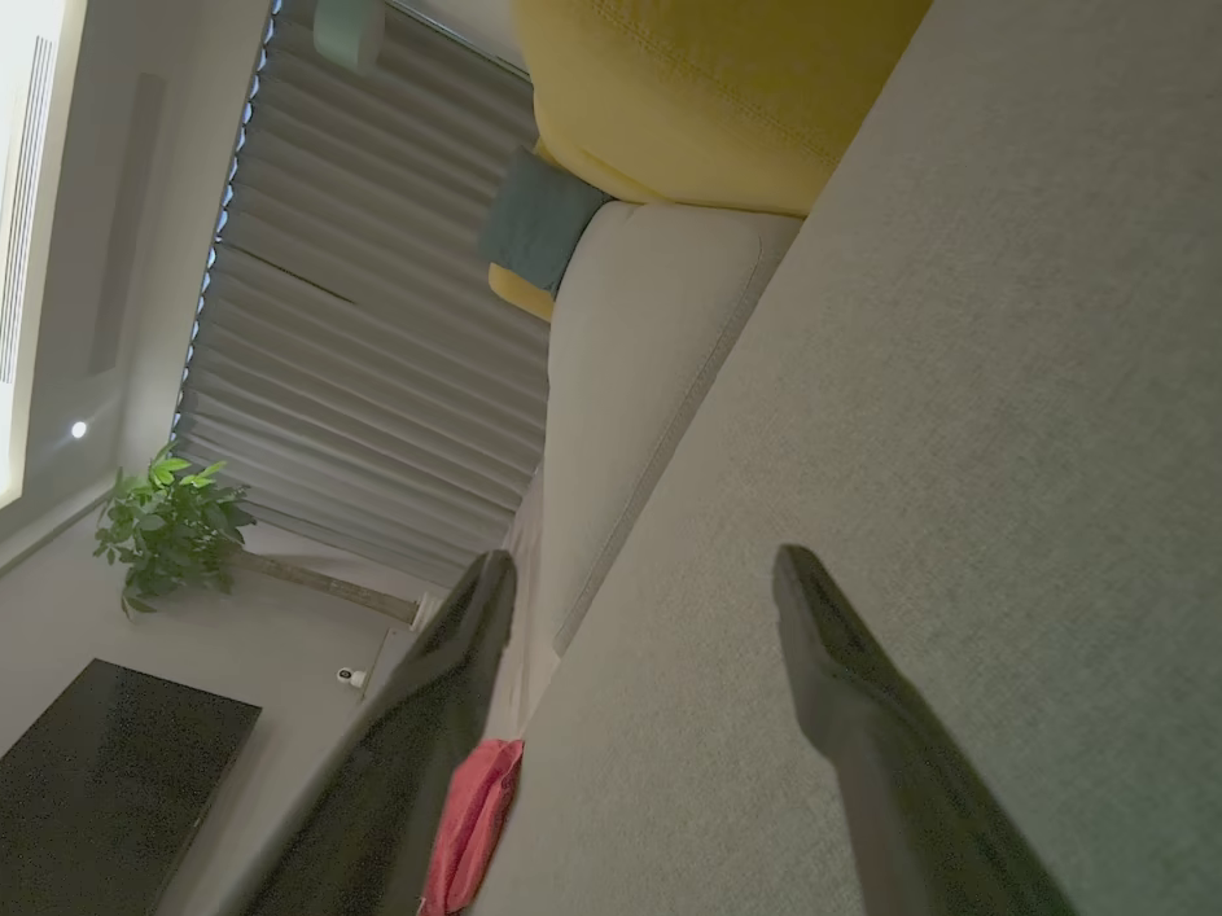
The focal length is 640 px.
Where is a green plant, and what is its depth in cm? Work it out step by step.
Position in the image: (170, 520)
Opposite edges: (154, 459), (187, 583)
Size in pixels = sqrt((187 - 154)^2 + (583 - 459)^2) = 128 px
Physical size ≈ 65.9 cm
Distance = focal length * physical size / size in pixels = 640 * 65.9 / 128 = 329.5 cm
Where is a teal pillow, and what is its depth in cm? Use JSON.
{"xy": [544, 209], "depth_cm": 259.9}
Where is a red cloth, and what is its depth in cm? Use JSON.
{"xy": [481, 788], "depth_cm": 53.9}
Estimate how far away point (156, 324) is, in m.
3.47
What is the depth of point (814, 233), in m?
0.37
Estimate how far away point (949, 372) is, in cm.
20.9
